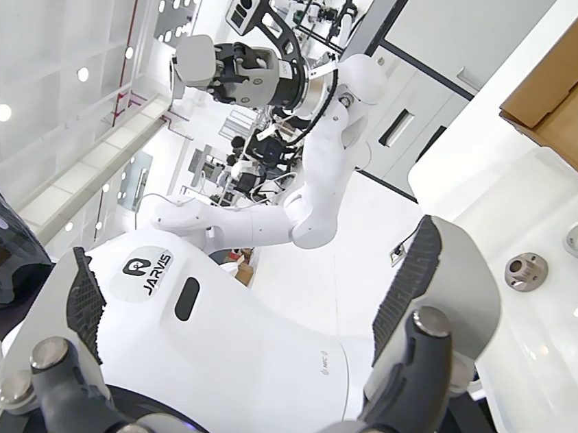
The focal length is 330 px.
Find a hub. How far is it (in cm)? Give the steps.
Pixel: (526, 274)
Endpoints: (526, 253), (526, 292)
Size in the image = 292 - 253 = 39 px
Physical size: about 5.3 cm
Distance = focal length * physical size / size in the image = 330 * 5.3 / 39 = 44.8 cm
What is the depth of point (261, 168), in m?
3.60
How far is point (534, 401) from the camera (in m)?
0.36
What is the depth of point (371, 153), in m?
1.06
